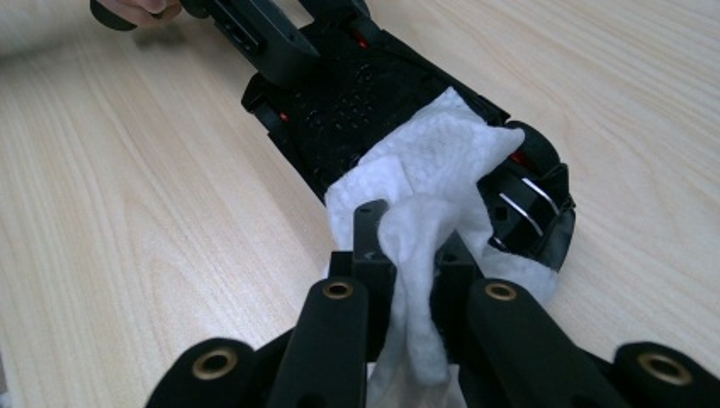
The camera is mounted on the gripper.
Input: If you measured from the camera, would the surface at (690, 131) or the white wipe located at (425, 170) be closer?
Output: the white wipe located at (425, 170)
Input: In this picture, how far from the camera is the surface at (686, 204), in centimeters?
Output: approximately 14.1 cm
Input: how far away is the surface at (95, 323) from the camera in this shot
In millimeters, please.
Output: approximately 151 mm
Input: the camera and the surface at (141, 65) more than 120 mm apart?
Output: yes
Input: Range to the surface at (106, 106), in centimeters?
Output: approximately 21.4 cm
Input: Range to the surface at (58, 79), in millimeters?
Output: approximately 232 mm
